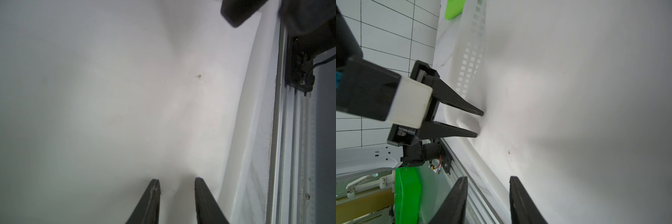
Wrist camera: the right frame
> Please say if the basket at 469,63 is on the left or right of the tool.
Left, that's it.
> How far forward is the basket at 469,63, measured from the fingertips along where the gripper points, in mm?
The basket at 469,63: 176 mm.
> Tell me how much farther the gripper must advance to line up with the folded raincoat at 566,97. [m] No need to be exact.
About 0.06 m along the axis.
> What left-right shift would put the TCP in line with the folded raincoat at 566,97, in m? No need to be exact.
From here, 0.08 m right.
